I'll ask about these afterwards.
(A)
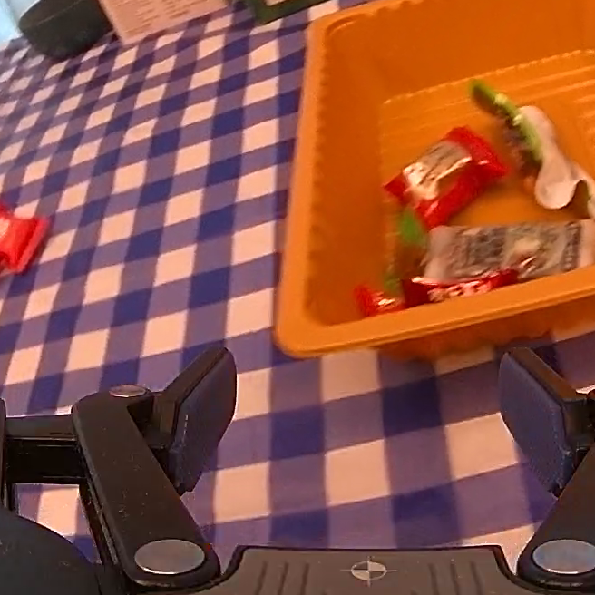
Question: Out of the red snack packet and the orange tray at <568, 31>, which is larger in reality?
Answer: the orange tray

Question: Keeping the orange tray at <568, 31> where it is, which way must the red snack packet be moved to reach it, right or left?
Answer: right

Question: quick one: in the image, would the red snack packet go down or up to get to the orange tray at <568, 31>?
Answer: up

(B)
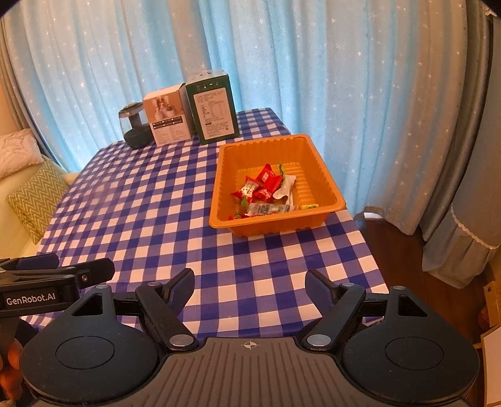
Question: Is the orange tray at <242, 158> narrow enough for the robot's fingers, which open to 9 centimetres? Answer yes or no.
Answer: no

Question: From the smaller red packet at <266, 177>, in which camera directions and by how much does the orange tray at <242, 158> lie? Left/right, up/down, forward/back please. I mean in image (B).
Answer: 5.2 centimetres to the left, 5.8 centimetres up, 7.2 centimetres forward

